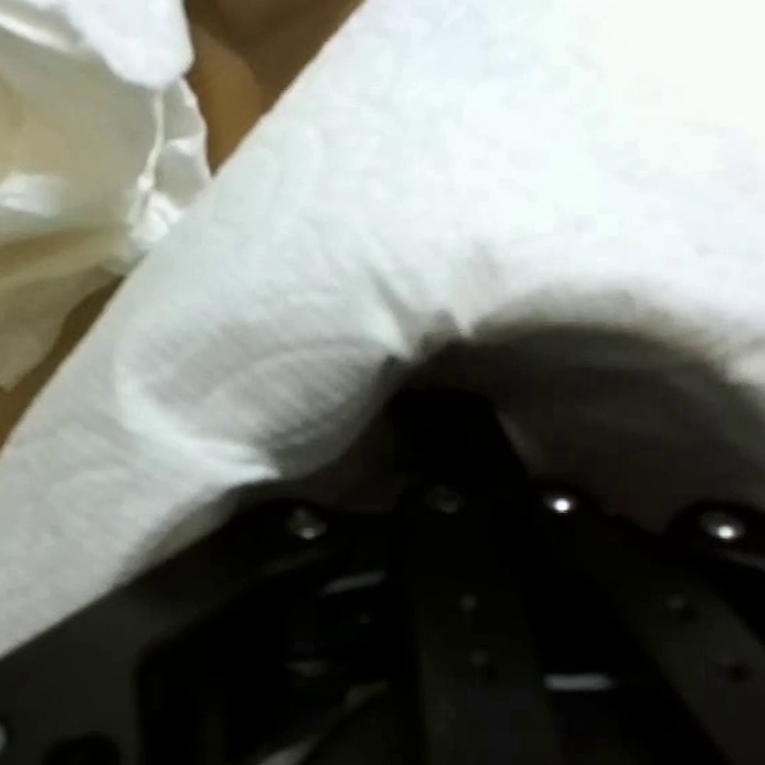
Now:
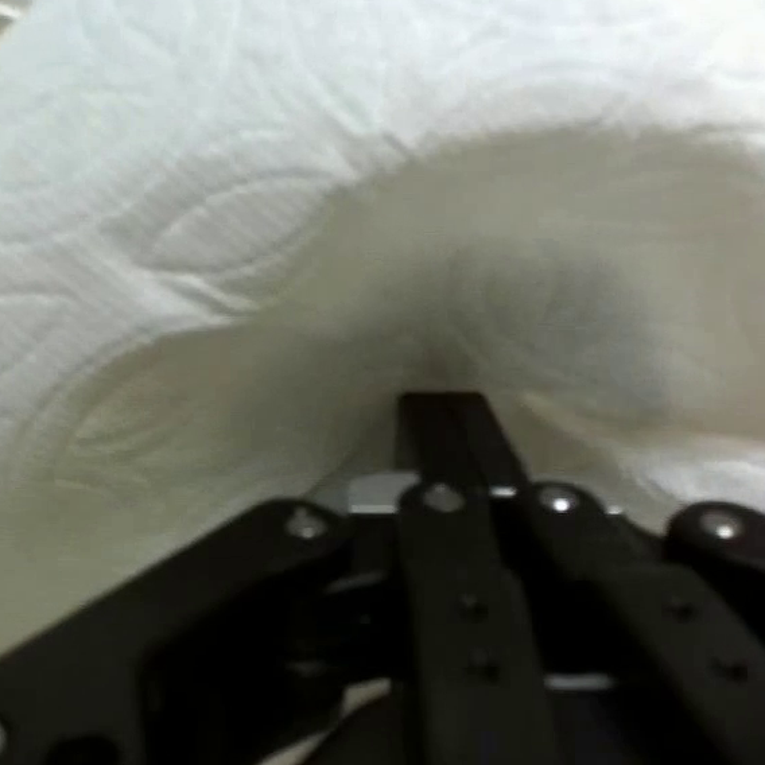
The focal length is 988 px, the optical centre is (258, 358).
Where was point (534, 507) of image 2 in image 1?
on the gripper
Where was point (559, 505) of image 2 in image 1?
on the gripper
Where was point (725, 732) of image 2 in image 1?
on the gripper
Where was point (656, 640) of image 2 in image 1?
on the gripper
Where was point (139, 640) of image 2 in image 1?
on the gripper
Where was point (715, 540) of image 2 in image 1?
on the gripper
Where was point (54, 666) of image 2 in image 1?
on the gripper
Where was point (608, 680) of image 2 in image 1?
on the gripper
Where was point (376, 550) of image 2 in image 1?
on the gripper
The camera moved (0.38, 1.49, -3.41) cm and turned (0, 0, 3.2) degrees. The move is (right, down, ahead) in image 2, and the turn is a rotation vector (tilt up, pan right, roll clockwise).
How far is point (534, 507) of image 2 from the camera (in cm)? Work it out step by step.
Same point in image 1: it moves with the camera, so can't triangulate
Depth ~ 12.6 cm
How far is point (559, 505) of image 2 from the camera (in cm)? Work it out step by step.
Same point in image 1: it moves with the camera, so can't triangulate
Depth ~ 12.6 cm
